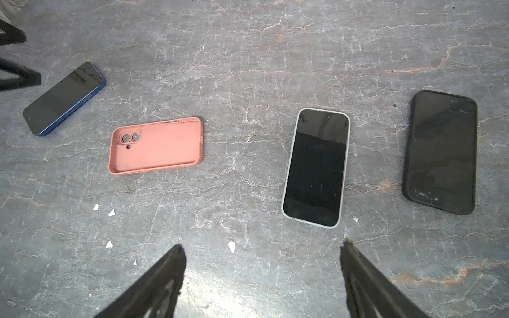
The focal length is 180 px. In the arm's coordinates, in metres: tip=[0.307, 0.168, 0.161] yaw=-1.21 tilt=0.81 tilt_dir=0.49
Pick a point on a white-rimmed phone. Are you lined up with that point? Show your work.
White-rimmed phone: at (311, 202)
Where the gripper would land if it went straight down: (275, 233)
Gap right in the image ≈ 0.049 m
Gap up in the image ≈ 0.035 m
Image right, in the arm's axes = (cos(yaw), sin(yaw)) = (cos(-1.21), sin(-1.21)) = (0.353, -0.936)
Image up, in the arm's axes = (-sin(yaw), cos(yaw)) = (0.936, 0.353)
Move = gap right · image right + gap up · image up = 0.049 · (0.353, -0.936) + 0.035 · (0.936, 0.353) = (0.050, -0.034) m
New position = tip + move = (0.307, 0.168) + (0.050, -0.034) = (0.357, 0.134) m
Length of the move = √(0.050² + (-0.034)²) = 0.060 m
Lined up (within 0.02 m)? 0.060 ≥ 0.02, so no
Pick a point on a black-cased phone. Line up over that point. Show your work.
Black-cased phone: at (439, 176)
Where the gripper would land if it went straight down: (275, 233)
Gap right in the image ≈ 0.206 m
Gap up in the image ≈ 0.062 m
Image right, in the arm's axes = (cos(yaw), sin(yaw)) = (cos(-1.21), sin(-1.21)) = (0.353, -0.936)
Image up, in the arm's axes = (-sin(yaw), cos(yaw)) = (0.936, 0.353)
Move = gap right · image right + gap up · image up = 0.206 · (0.353, -0.936) + 0.062 · (0.936, 0.353) = (0.131, -0.171) m
New position = tip + move = (0.307, 0.168) + (0.131, -0.171) = (0.438, -0.003) m
Length of the move = √(0.131² + (-0.171)²) = 0.215 m
Lined up before the move (within 0.02 m)? 0.215 ≥ 0.02, so no
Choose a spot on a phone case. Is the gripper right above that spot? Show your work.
Phone case: at (161, 145)
Where the gripper would land if it went straight down: (275, 233)
Gap right in the image ≈ -0.178 m
Gap up in the image ≈ 0.125 m
Image right, in the arm's axes = (cos(yaw), sin(yaw)) = (cos(-1.21), sin(-1.21)) = (0.353, -0.936)
Image up, in the arm's axes = (-sin(yaw), cos(yaw)) = (0.936, 0.353)
Move = gap right · image right + gap up · image up = -0.178 · (0.353, -0.936) + 0.125 · (0.936, 0.353) = (0.054, 0.211) m
New position = tip + move = (0.307, 0.168) + (0.054, 0.211) = (0.361, 0.379) m
Length of the move = √(0.054² + 0.211²) = 0.218 m
Lined up (within 0.02 m)? 0.218 ≥ 0.02, so no
